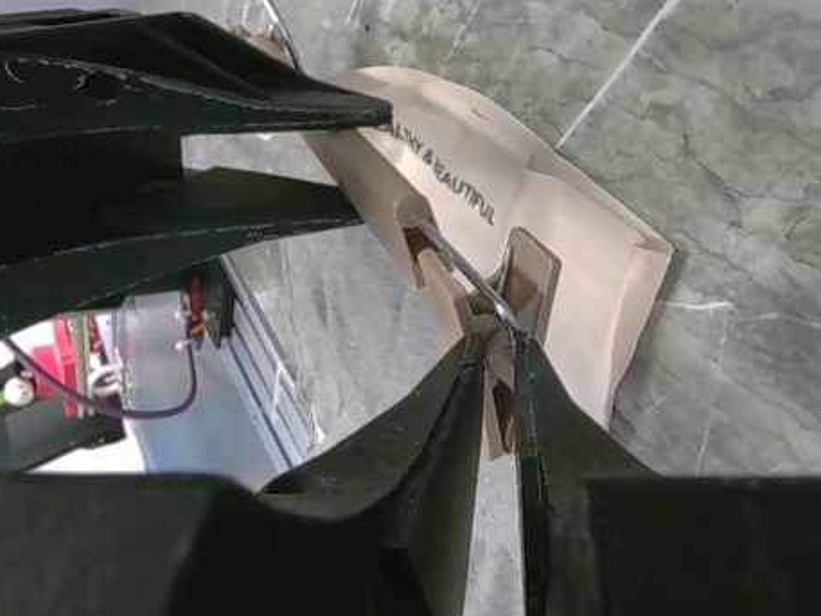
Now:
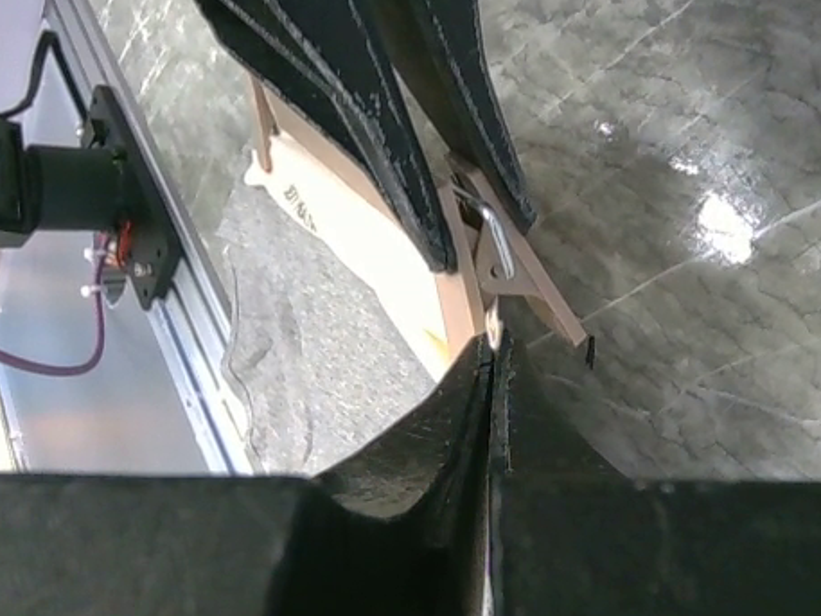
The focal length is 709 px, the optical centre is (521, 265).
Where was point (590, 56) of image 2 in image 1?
[435, 58]
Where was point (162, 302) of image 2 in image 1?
[228, 339]
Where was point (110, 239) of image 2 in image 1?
[187, 297]
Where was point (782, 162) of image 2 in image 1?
[549, 101]
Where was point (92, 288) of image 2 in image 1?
[184, 342]
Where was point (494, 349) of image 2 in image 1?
on the gripper
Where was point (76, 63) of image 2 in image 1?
hidden
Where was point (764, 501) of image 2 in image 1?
on the gripper
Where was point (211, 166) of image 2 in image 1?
hidden
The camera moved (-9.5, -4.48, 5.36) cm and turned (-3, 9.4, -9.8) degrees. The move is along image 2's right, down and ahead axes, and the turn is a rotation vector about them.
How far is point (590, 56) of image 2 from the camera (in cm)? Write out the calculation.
Match in image 1: (435, 58)
Lens distortion: small
Without the rotation = (435, 58) rotated by (3, -9.4, 9.8) degrees = (354, -12)
Shift in x = 354 - 590 = -236 px
Pixels from centre = 354 - 521 = -167 px
Depth = (focal length * move right - pixels from centre * move ahead) / shift = (709 * (-9.5) - (-167) * 5.36) / (-236) = (-6735.5 - (-895.12)) / (-236) = -5840.38 / (-236) = 24.7 cm
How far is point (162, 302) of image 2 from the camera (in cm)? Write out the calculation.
Match in image 1: (228, 339)
Lens distortion: small
Without the rotation = (228, 339) rotated by (3, -9.4, 9.8) degrees = (76, 241)
Shift in x = 76 - 162 = -86 px
Pixels from centre = 76 - 521 = -445 px
Depth = (focal length * move right - pixels from centre * move ahead) / shift = (709 * (-9.5) - (-445) * 5.36) / (-86) = (-6735.5 - (-2385.2)) / (-86) = -4350.3 / (-86) = 50.6 cm
